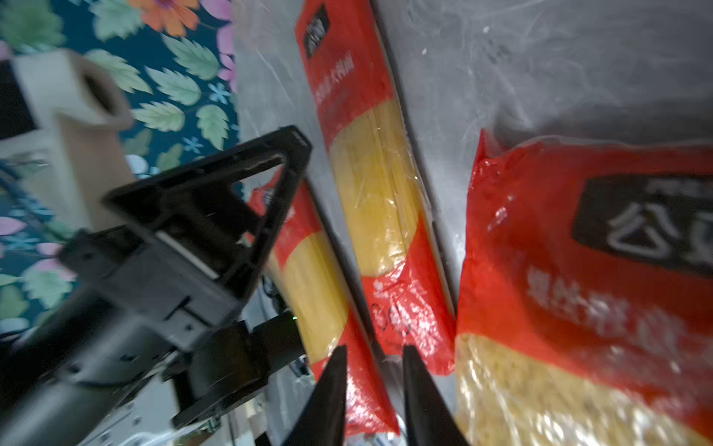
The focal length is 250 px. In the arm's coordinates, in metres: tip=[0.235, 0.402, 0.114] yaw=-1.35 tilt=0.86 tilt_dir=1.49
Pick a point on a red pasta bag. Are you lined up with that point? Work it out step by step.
Red pasta bag: pixel (303, 265)
Going straight down, the gripper lands at: (485, 276)
Offset right in the image ≈ -0.172 m
Offset up in the image ≈ -0.038 m (as if seen from straight overhead; perspective puts the point's pixel above the landing spot)
Image right, in the arm's axes = (cos(yaw), sin(yaw)) = (cos(-1.35), sin(-1.35)) = (0.219, -0.976)
Image up, in the arm's axes = (-sin(yaw), cos(yaw)) = (0.976, 0.219)
Move = offset right * image right + offset up * image up = -0.172 * (0.219, -0.976) + (-0.038) * (0.976, 0.219) = (-0.075, 0.160) m
Target = tip + move = (0.235, 0.402) + (-0.075, 0.160) = (0.160, 0.562) m
Length of the move = sqrt((-0.075)^2 + 0.160^2) = 0.177 m
Lined up (within 0.02 m)? 0.177 >= 0.02, so no
